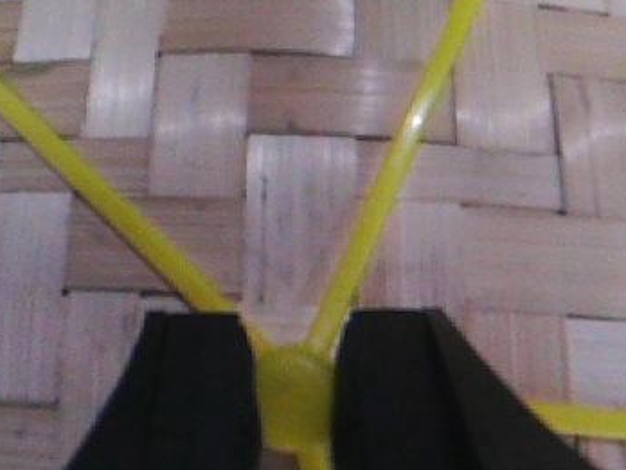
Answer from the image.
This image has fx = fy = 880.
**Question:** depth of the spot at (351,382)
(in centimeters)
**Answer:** 10

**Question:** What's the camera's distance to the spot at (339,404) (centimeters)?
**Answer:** 11

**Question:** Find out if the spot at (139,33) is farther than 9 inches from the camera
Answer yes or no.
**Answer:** No.

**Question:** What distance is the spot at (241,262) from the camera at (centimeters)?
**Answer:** 15

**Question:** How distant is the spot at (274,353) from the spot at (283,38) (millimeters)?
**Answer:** 65

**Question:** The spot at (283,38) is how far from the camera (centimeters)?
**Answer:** 16

